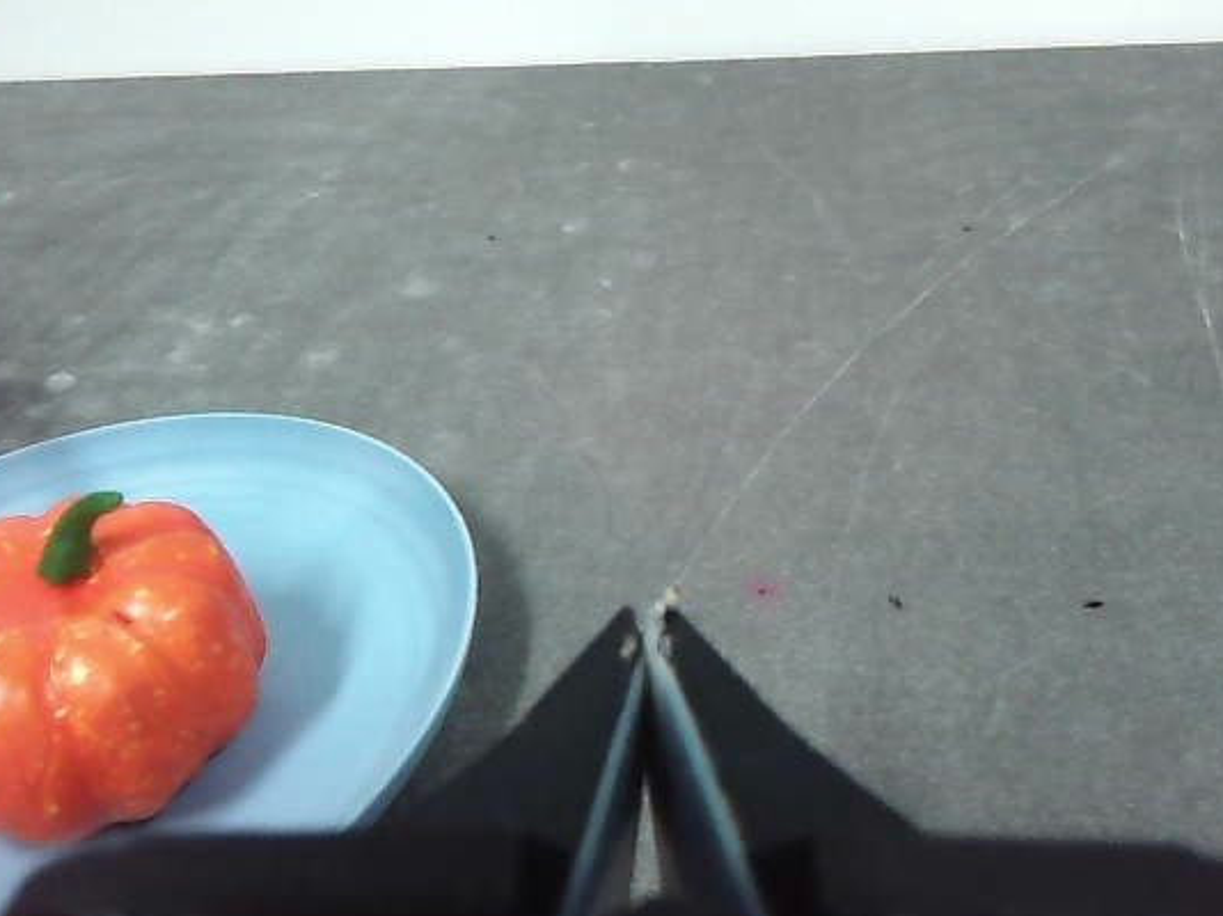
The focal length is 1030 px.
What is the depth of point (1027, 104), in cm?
61.3
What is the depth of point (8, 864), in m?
0.234
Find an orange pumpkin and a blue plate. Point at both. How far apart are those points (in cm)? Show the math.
Orange pumpkin: at (83, 649), depth ≈ 21.6 cm
Blue plate: at (346, 541), depth ≈ 31.5 cm
Difference across the image ≈ 2.8 cm
Depth difference = 31.5 − 21.6 = 9.9 cm
Straight-line distance = √(difference across the image² + depth difference²) = √(2.8² + 9.9²) = 10.3 cm
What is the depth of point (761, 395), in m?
0.375
